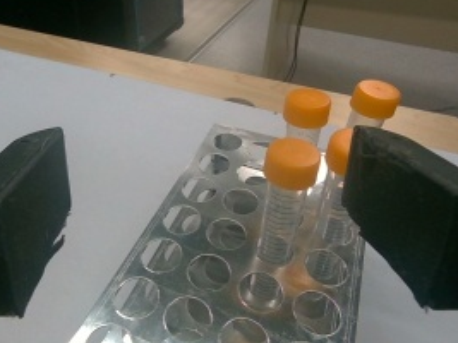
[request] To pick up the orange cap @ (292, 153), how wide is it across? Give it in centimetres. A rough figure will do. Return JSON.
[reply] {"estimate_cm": 2}
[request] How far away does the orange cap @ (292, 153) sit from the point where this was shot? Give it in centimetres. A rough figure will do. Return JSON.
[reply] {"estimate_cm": 14}
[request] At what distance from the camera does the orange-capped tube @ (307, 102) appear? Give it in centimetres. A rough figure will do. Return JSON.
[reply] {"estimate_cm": 17}
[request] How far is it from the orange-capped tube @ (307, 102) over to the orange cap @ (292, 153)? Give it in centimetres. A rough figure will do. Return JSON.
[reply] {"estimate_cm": 4}
